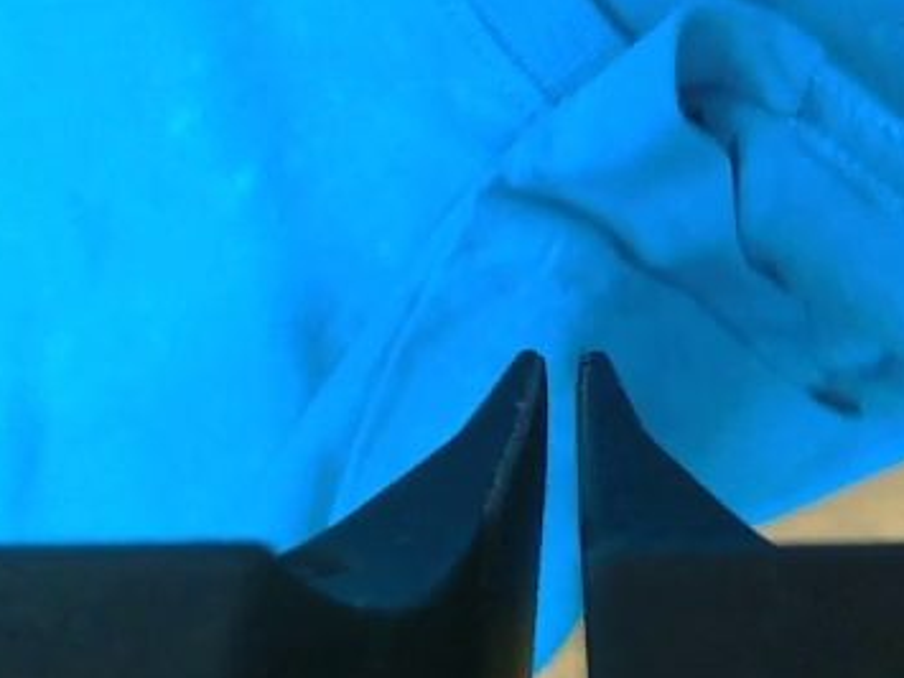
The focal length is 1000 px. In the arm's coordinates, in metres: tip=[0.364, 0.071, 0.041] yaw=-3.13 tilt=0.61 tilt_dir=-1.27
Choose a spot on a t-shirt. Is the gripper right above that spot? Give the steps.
T-shirt: pixel (314, 24)
Where the gripper would land: (580, 341)
Gap right in the picture: about -0.044 m
Gap up in the picture: about 0.051 m
Picture right, in the arm's axes = (cos(yaw), sin(yaw)) = (cos(-3.13), sin(-3.13)) = (-1.000, -0.012)
Picture up, in the arm's axes = (-sin(yaw), cos(yaw)) = (0.012, -1.000)
Move = gap right * picture right + gap up * picture up = -0.044 * (-1.000, -0.012) + 0.051 * (0.012, -1.000) = (0.045, -0.050) m
Goal = tip + move = (0.364, 0.071) + (0.045, -0.050) = (0.409, 0.021) m
Distance to move = sqrt(0.045^2 + (-0.050)^2) = 0.067 m
Lined up (within 0.02 m)? 0.067 >= 0.02, so no
